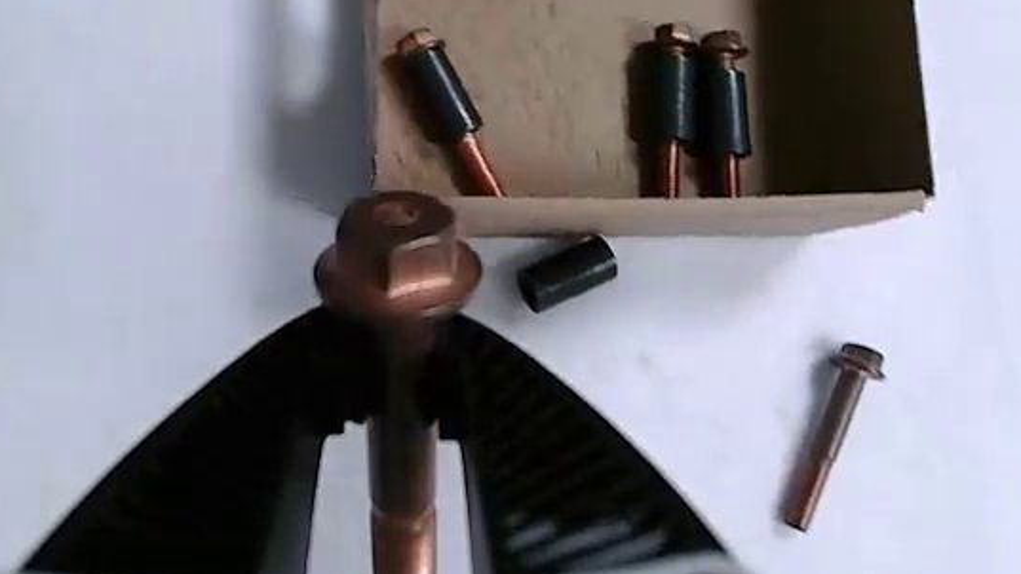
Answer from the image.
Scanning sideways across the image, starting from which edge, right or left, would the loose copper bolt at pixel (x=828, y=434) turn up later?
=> left
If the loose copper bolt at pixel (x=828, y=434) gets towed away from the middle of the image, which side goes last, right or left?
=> left
